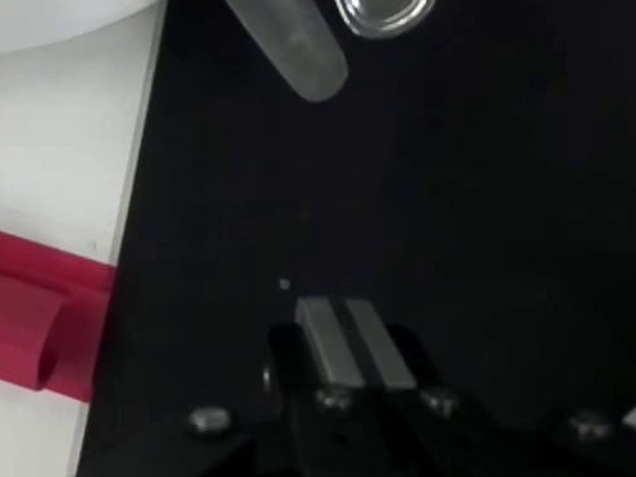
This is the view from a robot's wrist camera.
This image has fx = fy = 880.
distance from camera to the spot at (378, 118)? 217 mm
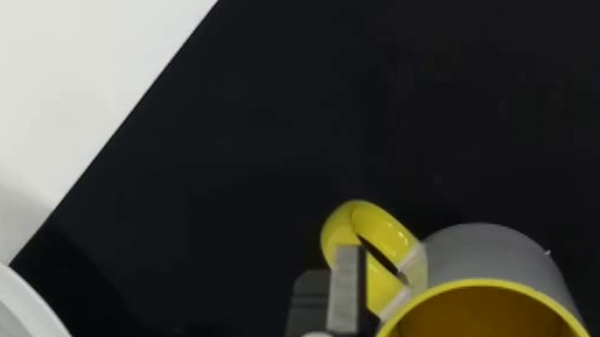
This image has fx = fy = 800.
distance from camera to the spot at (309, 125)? 360 mm
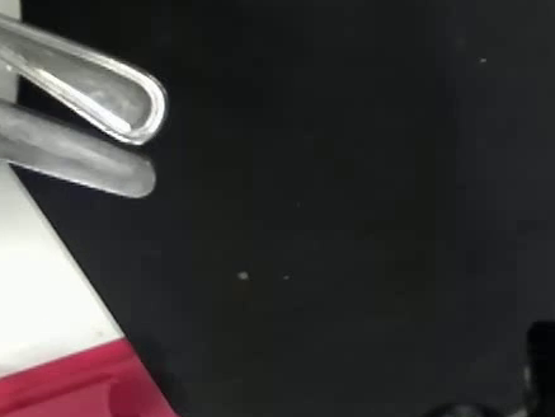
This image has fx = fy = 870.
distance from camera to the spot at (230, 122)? 267 mm
